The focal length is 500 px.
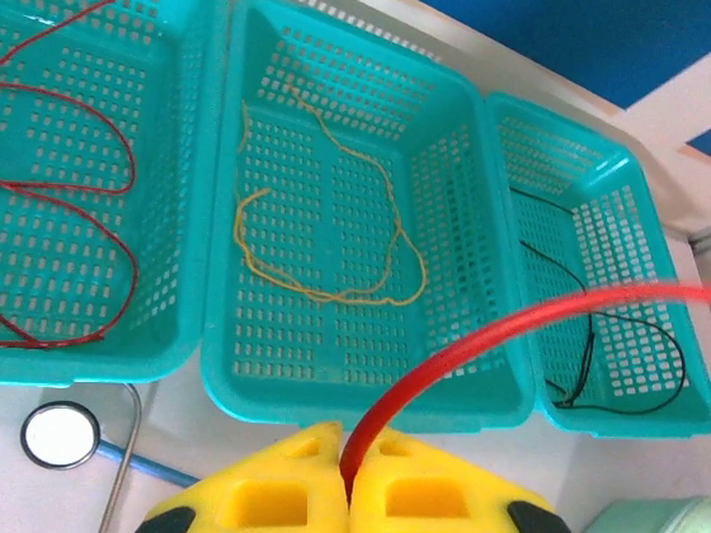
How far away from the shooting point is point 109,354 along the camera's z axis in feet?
1.134

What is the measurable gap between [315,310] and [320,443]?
0.362m

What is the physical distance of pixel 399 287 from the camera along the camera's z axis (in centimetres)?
50.0

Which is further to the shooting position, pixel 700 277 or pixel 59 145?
pixel 700 277

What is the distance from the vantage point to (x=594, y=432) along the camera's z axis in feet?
1.366

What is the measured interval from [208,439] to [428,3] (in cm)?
44.6

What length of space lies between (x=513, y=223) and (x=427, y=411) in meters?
0.205

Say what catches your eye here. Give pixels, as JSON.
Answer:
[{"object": "tan-yellow cable", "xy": [318, 291]}, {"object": "red cable", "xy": [495, 330]}, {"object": "black cable", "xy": [597, 342]}]

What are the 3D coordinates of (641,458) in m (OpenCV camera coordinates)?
(0.337, 0.227, 0.592)

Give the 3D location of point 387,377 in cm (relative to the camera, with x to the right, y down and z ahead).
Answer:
(2.9, 10.1, 45.7)

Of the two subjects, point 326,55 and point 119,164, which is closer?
point 119,164

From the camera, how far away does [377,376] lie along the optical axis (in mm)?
452

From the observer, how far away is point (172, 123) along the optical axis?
394 millimetres

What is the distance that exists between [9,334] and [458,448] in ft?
1.246

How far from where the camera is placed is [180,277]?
0.976ft

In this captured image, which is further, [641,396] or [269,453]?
[641,396]

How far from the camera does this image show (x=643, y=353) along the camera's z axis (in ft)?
1.892

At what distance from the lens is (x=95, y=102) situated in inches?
16.34
